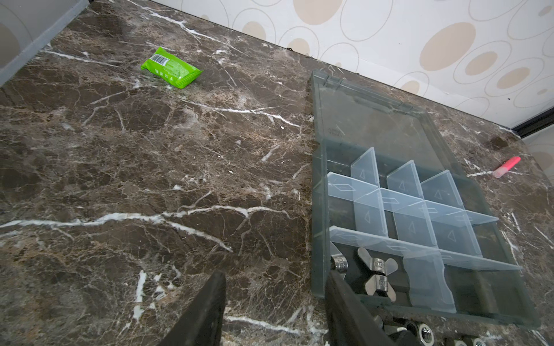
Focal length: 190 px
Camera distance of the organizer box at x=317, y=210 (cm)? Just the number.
24.9
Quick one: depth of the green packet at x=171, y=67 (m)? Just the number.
0.297
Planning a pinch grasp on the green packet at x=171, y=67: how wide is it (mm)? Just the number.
39
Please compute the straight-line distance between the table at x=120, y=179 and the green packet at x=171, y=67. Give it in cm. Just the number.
17.4
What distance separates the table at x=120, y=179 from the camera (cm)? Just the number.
22.9
